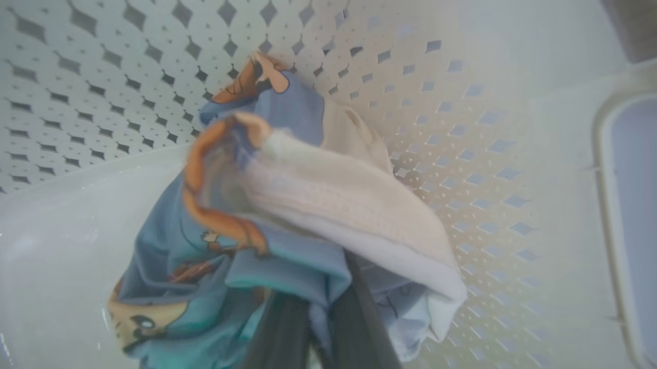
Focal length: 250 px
Query: Need depth of the spot at (512, 222) from the camera. Give it in inches.
Result: 8.2 in
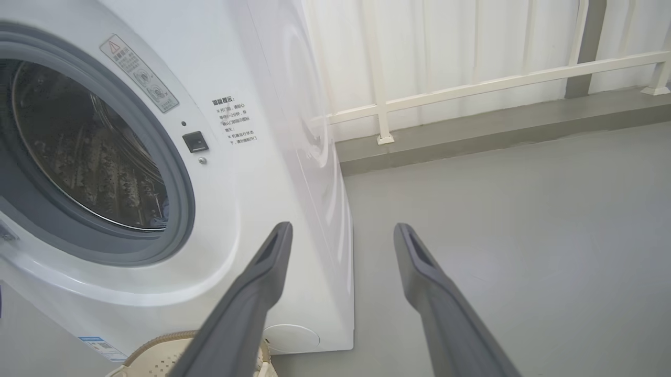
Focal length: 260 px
Query: Need depth of the spot at (70, 308) from the camera. Give it in inches.
Result: 16.7 in
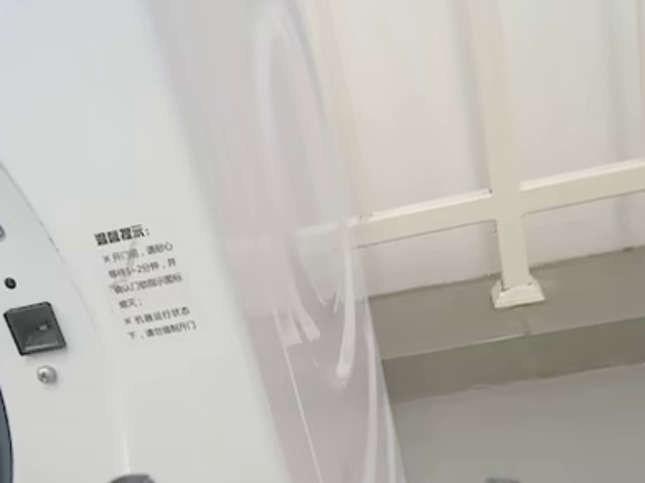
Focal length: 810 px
Query: Need depth of the spot at (0, 358) from the camera. Give it in inches.
Result: 13.4 in
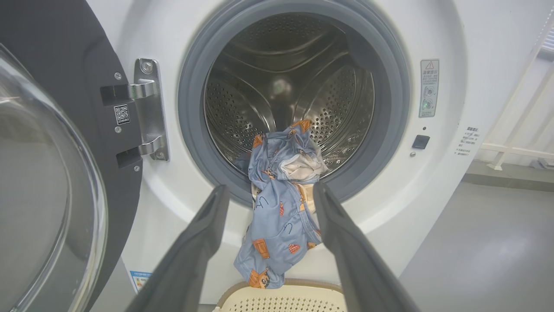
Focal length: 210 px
Query: Need depth of the spot at (56, 21) from the camera. Give it in inches.
Result: 5.8 in
